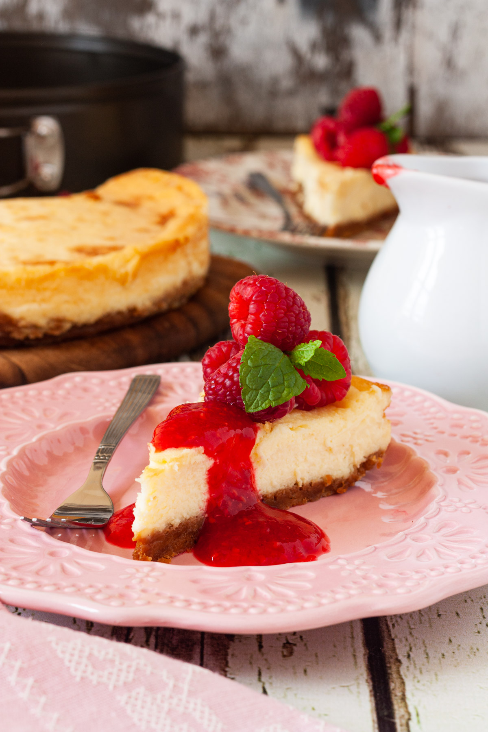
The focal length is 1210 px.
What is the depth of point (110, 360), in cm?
44.3
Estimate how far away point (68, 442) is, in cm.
38.3
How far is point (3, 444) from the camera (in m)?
0.370
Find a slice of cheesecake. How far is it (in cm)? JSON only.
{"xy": [275, 464], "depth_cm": 36.1}
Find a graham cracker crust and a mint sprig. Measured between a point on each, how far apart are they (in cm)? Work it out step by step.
Graham cracker crust: pixel (279, 498), depth ≈ 36.3 cm
Mint sprig: pixel (282, 372), depth ≈ 34.4 cm
Difference across the image ≈ 3.8 cm
Depth difference = 36.3 - 34.4 = 1.9 cm
Total distance = sqrt(difference across the image^2 + depth difference^2) = sqrt(3.8^2 + 1.9^2) = 4.2 cm
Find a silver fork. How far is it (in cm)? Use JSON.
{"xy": [92, 488], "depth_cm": 35.5}
